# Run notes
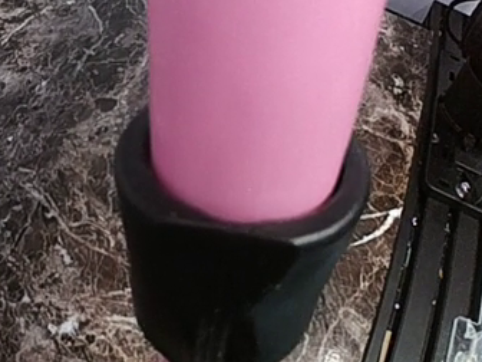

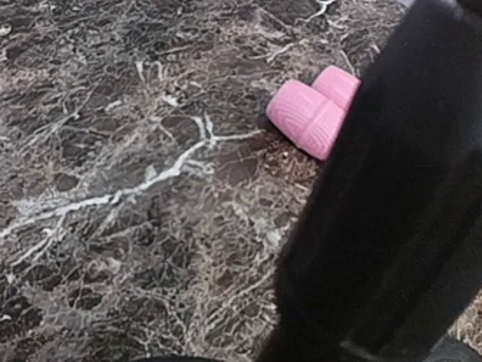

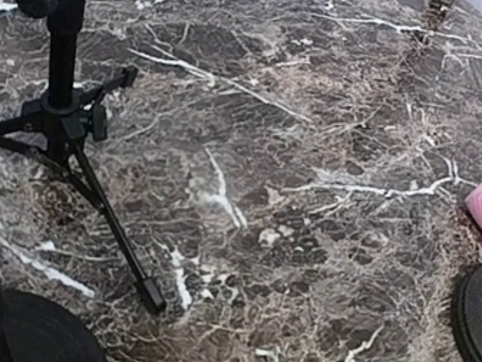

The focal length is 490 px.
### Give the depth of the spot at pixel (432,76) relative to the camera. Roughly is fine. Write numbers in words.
five hundred forty-three millimetres

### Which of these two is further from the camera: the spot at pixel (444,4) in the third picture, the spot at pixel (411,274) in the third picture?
the spot at pixel (444,4) in the third picture

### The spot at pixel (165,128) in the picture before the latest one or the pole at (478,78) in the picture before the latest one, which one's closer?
the pole at (478,78) in the picture before the latest one

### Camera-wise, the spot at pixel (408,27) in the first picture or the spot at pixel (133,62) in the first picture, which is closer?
the spot at pixel (133,62) in the first picture

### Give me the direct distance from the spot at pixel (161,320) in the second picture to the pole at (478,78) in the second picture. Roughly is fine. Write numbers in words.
two hundred sixty-one millimetres

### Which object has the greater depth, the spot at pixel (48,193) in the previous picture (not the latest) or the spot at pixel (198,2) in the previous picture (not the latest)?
the spot at pixel (198,2) in the previous picture (not the latest)

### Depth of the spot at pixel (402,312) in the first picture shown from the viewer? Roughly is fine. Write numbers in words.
three hundred sixteen millimetres

